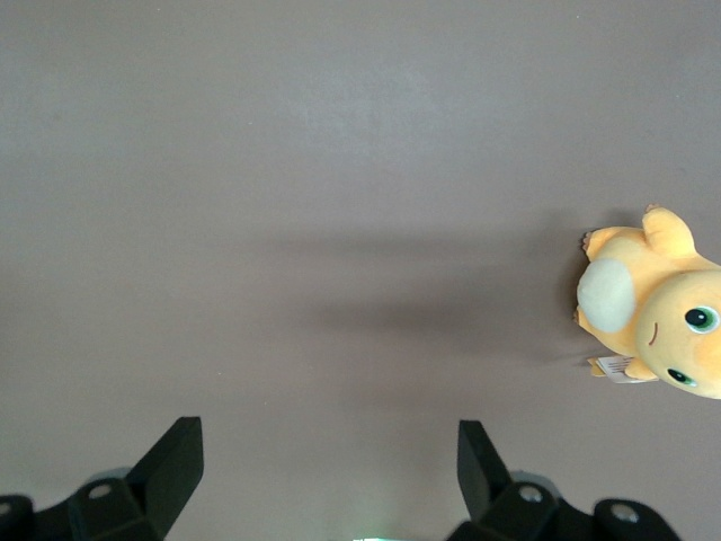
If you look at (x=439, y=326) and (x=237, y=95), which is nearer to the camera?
(x=237, y=95)

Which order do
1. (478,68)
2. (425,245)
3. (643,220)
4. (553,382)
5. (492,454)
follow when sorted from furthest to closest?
(553,382) → (425,245) → (478,68) → (643,220) → (492,454)

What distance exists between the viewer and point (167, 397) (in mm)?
651

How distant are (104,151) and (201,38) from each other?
0.184m

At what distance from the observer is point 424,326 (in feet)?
2.011

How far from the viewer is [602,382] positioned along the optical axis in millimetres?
629

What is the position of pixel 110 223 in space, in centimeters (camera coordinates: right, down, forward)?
(-33.2, -5.6, 58.2)

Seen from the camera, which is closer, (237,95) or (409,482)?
(237,95)

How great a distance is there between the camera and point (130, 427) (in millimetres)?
667

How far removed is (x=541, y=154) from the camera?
0.545 metres

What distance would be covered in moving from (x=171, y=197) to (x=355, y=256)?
245mm

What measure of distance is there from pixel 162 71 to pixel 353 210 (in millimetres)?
277

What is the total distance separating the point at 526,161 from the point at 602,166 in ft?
0.299

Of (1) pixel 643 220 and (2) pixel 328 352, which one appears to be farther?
(2) pixel 328 352

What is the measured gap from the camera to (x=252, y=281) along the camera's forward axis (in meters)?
0.598

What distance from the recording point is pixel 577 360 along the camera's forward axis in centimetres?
61.9

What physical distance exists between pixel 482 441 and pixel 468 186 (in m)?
0.466

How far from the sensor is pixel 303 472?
67.9 cm

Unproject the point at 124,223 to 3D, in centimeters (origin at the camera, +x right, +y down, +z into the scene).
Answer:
(-31.4, -5.6, 58.1)

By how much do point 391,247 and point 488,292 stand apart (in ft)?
0.474

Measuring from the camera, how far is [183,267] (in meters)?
0.595

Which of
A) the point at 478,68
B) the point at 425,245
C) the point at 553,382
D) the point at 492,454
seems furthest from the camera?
the point at 553,382

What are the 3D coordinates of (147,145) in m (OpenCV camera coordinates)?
(-0.272, -0.150, 0.555)
